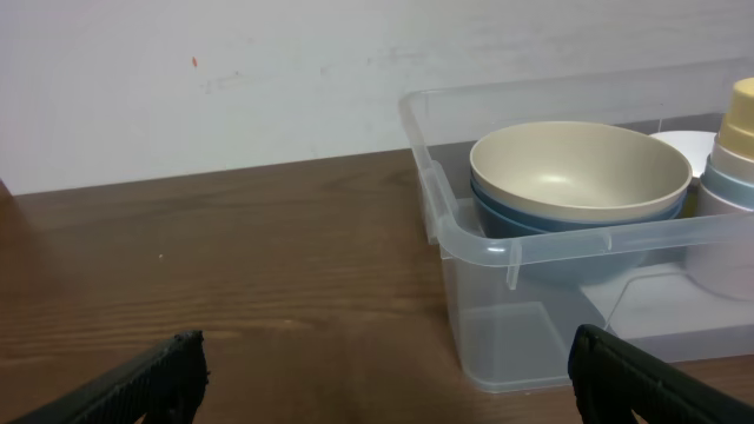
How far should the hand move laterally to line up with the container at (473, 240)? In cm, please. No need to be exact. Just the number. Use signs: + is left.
-4
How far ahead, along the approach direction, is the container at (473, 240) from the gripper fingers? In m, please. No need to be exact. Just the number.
0.09
